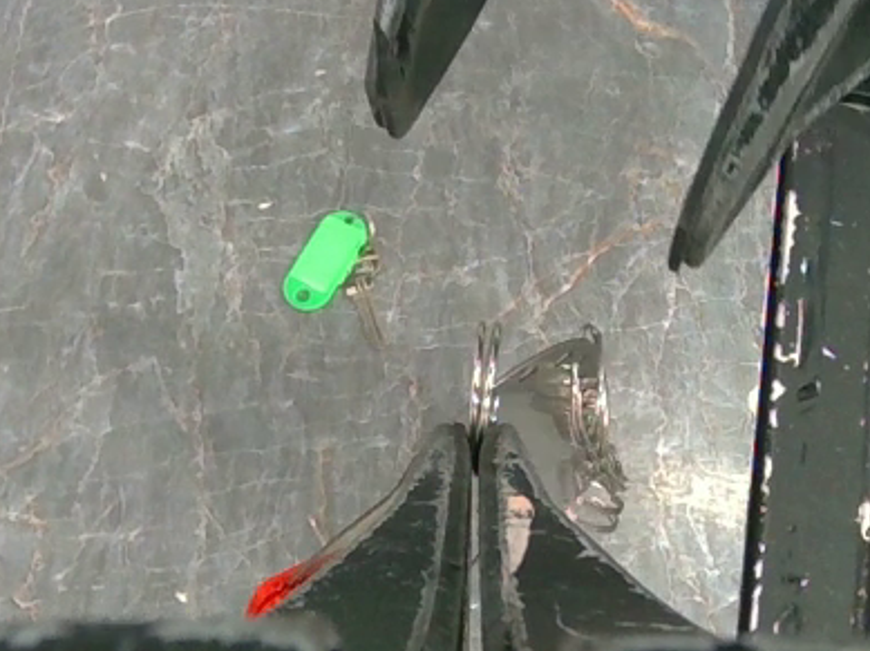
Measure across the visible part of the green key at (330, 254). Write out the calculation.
Actual span ≈ 4.8 cm
Edges: (298, 310), (354, 216)
Span in the image = √((354 − 298)² + (310 − 216)²) = 109 px
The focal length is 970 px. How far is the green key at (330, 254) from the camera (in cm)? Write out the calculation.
Distance = focal length × actual span / span in the image = 970 × 4.8 / 109 = 42.7 cm
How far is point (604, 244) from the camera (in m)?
0.43
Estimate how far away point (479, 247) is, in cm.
42.5
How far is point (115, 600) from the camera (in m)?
0.37
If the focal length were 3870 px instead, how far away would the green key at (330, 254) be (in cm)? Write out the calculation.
Distance = focal length × actual span / span in the image = 3870 × 4.8 / 109 = 170.4 cm
